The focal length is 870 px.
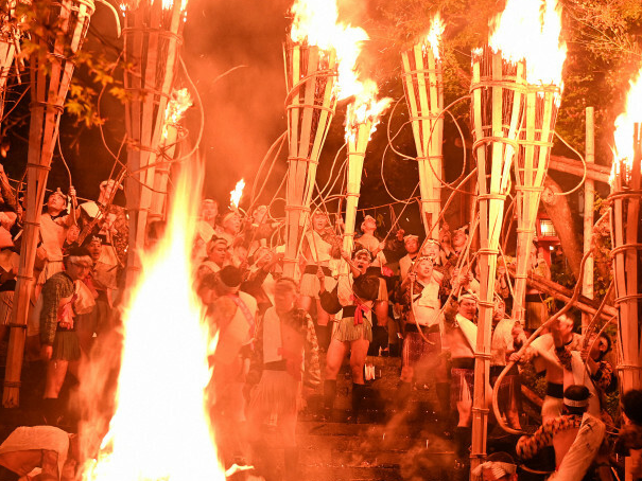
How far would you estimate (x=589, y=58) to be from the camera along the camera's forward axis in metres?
17.1

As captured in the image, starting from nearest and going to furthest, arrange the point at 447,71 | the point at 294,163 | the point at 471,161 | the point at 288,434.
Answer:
1. the point at 288,434
2. the point at 294,163
3. the point at 447,71
4. the point at 471,161

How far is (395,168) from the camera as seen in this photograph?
21.4m

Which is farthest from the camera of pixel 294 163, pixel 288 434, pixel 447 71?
pixel 447 71

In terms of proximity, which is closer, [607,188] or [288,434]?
[288,434]

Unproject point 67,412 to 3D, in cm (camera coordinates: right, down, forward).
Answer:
(-255, 173, 897)

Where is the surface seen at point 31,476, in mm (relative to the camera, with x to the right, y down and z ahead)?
(-2404, 1960, 7439)

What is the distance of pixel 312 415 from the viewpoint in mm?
10010

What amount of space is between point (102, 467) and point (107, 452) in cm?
22

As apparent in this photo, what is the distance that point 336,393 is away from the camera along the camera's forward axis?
11.0m

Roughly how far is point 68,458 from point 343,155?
47.7ft

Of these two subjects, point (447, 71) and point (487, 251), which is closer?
point (487, 251)

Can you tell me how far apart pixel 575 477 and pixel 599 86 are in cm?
1169

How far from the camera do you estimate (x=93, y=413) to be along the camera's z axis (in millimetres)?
8858

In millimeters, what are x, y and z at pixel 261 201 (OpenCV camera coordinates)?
(-1319, -863, 19502)

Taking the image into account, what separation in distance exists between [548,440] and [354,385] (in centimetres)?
315

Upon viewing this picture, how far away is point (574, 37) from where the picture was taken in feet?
53.7

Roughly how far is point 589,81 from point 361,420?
10114 mm

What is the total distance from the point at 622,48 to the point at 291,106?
736 cm

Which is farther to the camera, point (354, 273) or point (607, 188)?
point (607, 188)

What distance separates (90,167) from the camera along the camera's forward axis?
18864mm

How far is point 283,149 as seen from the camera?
806 inches

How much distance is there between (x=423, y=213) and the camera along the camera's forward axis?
44.7 feet
